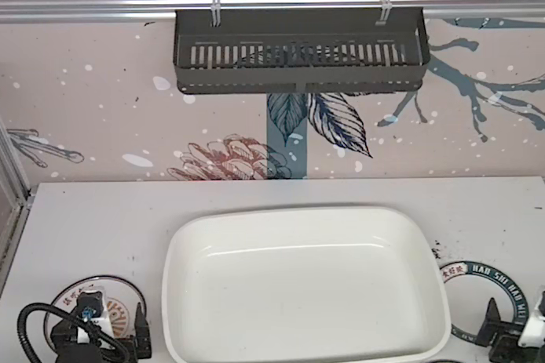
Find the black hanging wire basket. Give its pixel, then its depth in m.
(216, 51), 0.954 m
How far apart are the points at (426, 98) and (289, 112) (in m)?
0.269
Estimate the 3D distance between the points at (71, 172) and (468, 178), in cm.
87.1
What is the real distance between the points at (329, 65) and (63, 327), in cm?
65.6
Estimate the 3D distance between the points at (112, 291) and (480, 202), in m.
0.780
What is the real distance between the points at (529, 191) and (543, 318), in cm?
53.1
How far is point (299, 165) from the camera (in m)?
1.238
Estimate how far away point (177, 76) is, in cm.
90.3
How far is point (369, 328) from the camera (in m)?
1.001
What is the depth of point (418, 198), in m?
1.205
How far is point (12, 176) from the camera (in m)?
1.219
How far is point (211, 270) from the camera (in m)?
1.086
